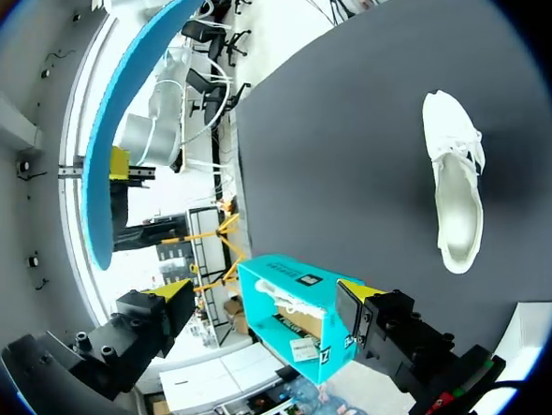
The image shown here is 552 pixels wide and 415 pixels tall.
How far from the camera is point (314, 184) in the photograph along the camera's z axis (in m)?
0.536

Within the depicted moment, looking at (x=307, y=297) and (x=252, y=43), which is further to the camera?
(x=252, y=43)

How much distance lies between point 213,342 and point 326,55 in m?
3.720

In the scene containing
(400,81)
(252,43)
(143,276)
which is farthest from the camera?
(143,276)

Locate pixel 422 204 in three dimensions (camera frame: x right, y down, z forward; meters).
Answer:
(0.280, -0.006, 0.302)

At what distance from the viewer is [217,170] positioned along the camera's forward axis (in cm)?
315.8

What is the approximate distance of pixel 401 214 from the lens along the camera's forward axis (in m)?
0.342

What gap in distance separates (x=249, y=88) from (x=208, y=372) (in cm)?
412.0

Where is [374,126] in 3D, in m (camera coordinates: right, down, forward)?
(0.214, -0.172, 0.362)

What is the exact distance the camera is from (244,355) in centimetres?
256.0

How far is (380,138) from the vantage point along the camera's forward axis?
1.174ft

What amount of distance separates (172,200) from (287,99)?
2.698m

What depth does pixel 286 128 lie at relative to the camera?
0.599m

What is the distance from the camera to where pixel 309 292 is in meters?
0.419

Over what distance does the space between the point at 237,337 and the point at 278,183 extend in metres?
3.349

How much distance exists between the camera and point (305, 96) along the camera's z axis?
50.9cm

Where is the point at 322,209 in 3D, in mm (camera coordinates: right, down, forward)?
(125, 5, 526)

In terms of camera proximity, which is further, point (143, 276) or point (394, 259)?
point (143, 276)

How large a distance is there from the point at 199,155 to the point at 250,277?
2.743 metres

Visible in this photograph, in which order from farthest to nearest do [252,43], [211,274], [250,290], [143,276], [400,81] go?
[211,274], [143,276], [252,43], [250,290], [400,81]

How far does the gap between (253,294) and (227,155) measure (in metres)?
2.592

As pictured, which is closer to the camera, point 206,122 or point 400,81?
point 400,81

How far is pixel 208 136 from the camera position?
2993 mm
